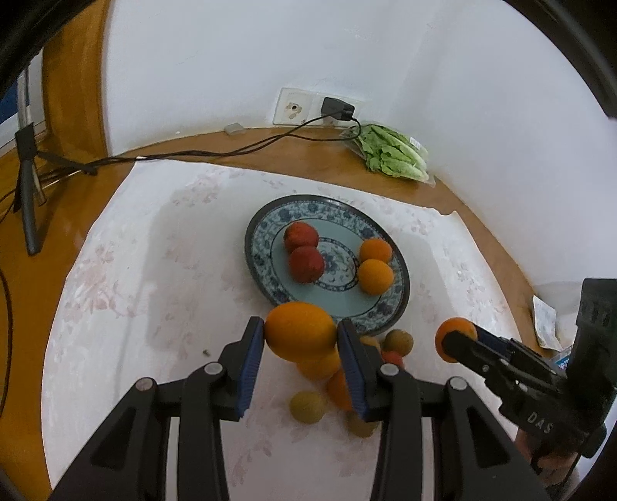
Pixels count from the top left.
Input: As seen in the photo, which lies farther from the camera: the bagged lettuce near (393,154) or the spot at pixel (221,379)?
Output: the bagged lettuce near (393,154)
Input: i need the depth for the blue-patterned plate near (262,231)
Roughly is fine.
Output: around 0.23 metres
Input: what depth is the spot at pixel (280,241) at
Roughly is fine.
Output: around 0.23 metres
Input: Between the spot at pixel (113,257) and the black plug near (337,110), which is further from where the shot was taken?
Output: the black plug near (337,110)
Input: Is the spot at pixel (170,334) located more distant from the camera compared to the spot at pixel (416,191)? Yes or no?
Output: no
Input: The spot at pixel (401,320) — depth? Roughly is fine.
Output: around 0.22 metres
